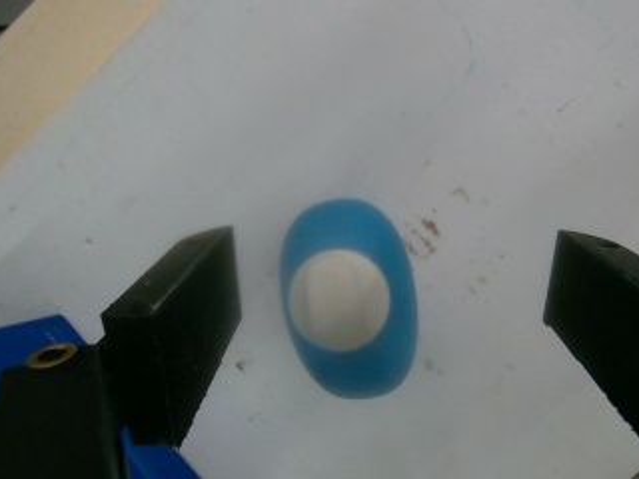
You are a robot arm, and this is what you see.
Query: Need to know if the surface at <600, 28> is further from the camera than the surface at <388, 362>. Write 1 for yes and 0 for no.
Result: 1
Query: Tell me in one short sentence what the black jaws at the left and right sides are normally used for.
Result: They are used for gripping and holding objects.
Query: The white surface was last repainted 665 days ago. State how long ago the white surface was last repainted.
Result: 665 days ago
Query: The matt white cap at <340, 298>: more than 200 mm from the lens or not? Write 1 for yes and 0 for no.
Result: 0
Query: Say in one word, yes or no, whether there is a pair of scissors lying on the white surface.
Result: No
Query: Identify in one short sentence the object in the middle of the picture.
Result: It is a blue oval object with a round white top, which looks like a capped bottle seen from above.
